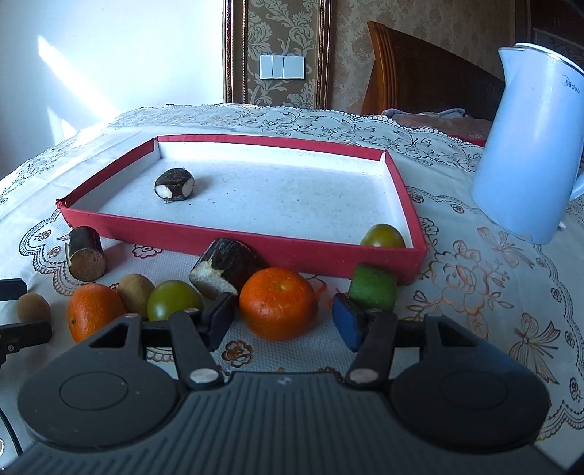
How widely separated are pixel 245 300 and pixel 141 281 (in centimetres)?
6.8

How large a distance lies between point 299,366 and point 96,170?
0.399 metres

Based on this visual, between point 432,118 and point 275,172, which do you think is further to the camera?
point 432,118

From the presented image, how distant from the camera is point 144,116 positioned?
0.625 m

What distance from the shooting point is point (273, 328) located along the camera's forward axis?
0.136 meters

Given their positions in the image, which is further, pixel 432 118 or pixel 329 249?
pixel 432 118

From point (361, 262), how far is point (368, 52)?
1.226m

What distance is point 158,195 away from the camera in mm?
259

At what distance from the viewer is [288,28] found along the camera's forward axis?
30.81 inches

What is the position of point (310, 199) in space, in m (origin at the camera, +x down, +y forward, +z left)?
(-0.032, 0.270, -0.027)

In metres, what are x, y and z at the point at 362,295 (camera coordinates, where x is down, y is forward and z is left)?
(0.037, 0.149, -0.045)

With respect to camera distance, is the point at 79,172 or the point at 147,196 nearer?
the point at 147,196

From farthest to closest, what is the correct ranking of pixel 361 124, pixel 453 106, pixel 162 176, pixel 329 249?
pixel 453 106
pixel 361 124
pixel 162 176
pixel 329 249

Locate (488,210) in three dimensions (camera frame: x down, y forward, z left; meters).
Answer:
(-0.026, 0.271, -0.257)

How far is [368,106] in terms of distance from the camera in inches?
43.53

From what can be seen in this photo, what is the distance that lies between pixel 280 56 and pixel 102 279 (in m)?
0.944

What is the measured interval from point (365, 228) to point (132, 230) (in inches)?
7.78

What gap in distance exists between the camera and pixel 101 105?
72.9 cm

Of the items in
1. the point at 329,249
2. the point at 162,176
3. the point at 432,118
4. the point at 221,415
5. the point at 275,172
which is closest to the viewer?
the point at 221,415

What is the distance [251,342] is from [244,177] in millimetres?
203

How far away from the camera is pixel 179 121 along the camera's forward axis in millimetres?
544

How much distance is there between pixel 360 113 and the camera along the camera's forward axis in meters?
1.168

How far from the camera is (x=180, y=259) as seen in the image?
0.658 feet
